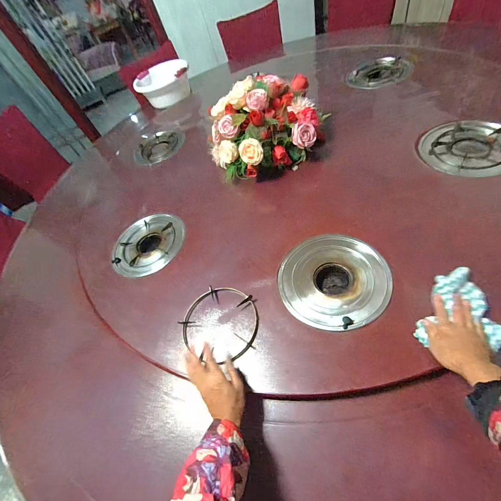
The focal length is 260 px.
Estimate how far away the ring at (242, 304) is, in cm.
64.5
